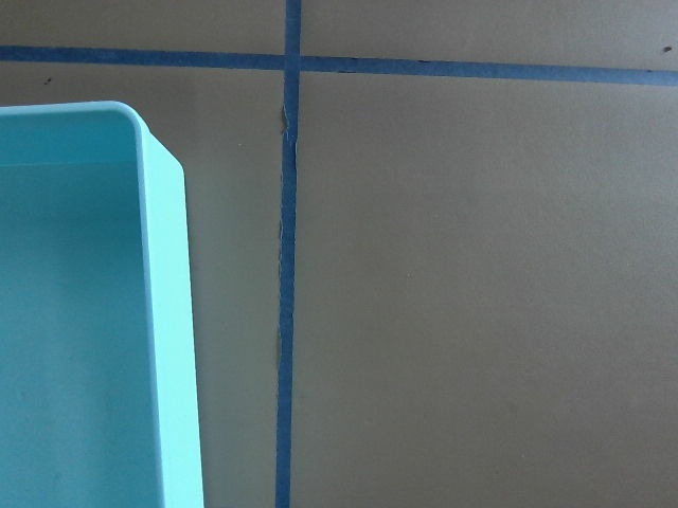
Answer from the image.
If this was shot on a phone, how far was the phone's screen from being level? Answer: 4 degrees
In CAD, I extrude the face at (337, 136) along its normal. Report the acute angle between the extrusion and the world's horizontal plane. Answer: 90 degrees
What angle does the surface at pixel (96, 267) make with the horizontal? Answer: 0 degrees
